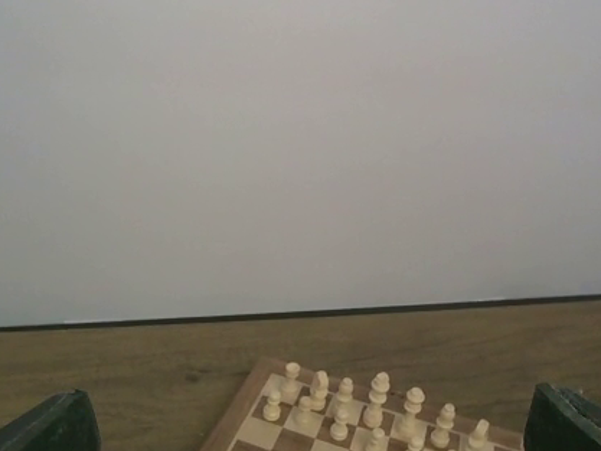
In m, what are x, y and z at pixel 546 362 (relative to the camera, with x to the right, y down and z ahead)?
(0.297, 0.165, 0.674)

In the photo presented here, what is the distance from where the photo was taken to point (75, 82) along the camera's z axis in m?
0.546

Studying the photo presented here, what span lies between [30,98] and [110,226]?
0.511 feet

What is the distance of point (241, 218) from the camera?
2.161 feet

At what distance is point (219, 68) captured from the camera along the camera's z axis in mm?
574

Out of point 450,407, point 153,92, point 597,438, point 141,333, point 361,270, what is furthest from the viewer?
point 361,270

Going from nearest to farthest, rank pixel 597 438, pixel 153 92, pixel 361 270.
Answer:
pixel 597 438
pixel 153 92
pixel 361 270

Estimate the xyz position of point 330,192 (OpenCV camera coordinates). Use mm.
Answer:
(36, -40, 672)

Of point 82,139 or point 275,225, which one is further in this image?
point 275,225

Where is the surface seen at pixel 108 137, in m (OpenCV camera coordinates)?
(-0.196, -0.090, 0.578)

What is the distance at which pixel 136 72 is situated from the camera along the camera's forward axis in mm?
555

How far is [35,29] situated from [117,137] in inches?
4.87

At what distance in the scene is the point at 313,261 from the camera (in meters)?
0.712

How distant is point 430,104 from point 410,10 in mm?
110

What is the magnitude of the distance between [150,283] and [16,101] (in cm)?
24.5

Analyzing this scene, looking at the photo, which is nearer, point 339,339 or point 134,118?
point 134,118

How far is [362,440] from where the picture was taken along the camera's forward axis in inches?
19.71

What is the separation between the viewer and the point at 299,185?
65.7 cm

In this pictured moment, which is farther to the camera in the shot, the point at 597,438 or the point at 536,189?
the point at 536,189

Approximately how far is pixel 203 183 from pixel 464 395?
365 millimetres

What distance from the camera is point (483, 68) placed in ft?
2.126

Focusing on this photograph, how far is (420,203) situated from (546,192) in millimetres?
189

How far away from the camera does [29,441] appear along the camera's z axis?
0.244 feet
